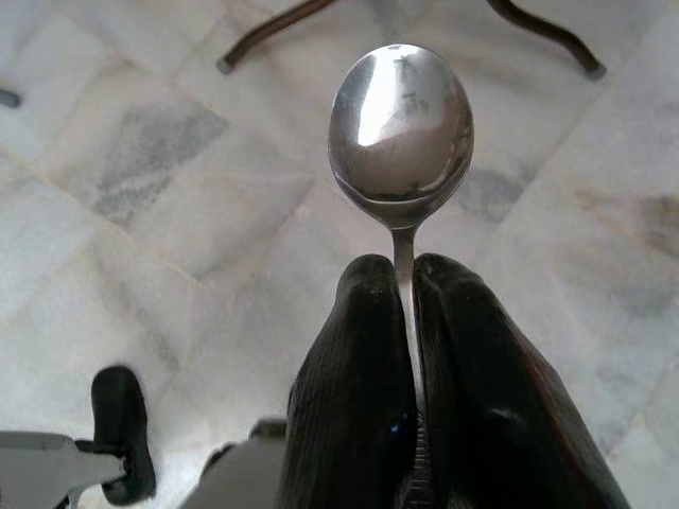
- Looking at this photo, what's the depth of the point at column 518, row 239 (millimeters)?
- 665 millimeters.
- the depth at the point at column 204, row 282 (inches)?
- 26.3 inches.
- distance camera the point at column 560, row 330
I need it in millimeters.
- 639 millimeters.
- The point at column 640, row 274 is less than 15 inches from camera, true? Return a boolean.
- False
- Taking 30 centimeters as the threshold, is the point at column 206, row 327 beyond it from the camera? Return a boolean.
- True
